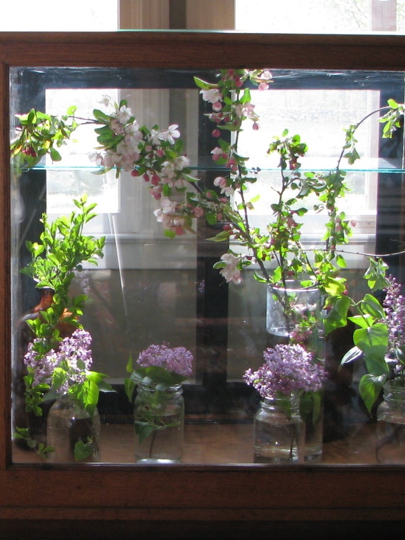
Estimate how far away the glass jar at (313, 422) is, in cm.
139.3
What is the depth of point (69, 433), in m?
1.38
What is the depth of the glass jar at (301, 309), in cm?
138.0
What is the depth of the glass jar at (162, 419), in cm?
138.9
